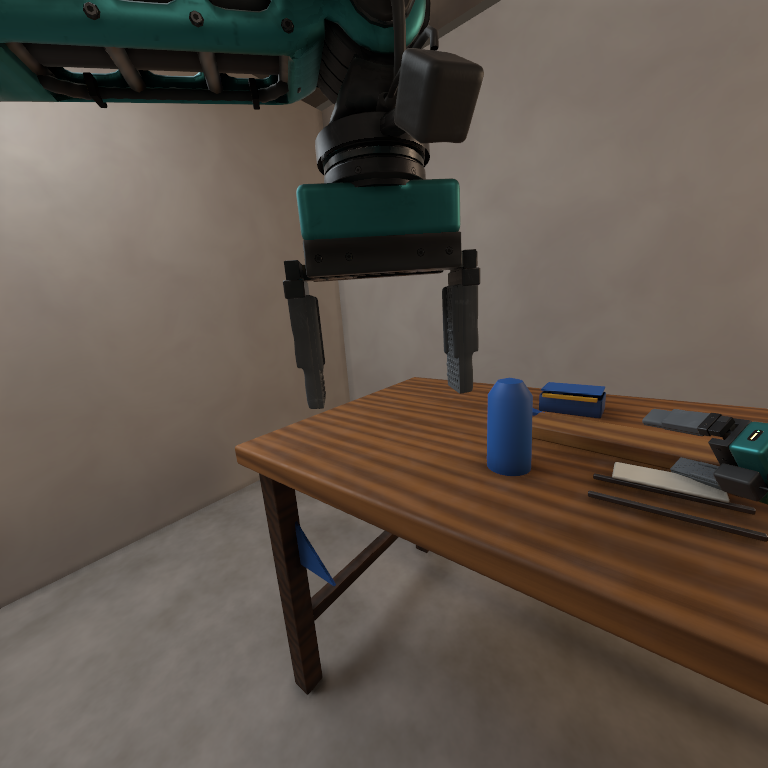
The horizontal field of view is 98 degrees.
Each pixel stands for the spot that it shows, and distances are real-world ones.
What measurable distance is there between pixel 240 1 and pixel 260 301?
211.3 centimetres

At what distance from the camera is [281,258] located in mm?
2205

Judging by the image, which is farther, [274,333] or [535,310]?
[274,333]

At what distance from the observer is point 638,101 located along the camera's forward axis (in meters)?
1.37

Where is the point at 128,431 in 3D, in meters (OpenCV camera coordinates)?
(-1.254, 0.233, 1.624)

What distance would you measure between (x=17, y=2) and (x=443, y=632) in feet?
4.70

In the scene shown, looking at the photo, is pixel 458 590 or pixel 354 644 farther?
pixel 458 590

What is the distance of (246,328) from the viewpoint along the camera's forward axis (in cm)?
205.5

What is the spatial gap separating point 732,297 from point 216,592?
239.8 centimetres

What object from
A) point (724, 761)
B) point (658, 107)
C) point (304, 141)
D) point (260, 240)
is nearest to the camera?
point (724, 761)

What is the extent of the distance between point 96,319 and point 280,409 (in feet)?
3.61

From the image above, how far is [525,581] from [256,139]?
2528 mm

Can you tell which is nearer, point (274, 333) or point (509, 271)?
point (509, 271)

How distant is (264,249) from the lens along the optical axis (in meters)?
2.10

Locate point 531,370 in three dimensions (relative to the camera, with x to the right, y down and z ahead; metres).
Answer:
(0.834, -0.076, 1.872)

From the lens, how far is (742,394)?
4.514ft

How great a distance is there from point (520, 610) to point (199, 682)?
106.6 cm

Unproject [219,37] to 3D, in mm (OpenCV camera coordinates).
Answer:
(-76, -160, 153)

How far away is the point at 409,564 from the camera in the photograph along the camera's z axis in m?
1.41

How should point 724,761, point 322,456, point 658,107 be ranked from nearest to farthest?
1. point 322,456
2. point 724,761
3. point 658,107

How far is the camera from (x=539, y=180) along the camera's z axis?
164.4 centimetres

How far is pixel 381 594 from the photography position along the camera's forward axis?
127.6cm

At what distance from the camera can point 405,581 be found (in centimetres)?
132.8
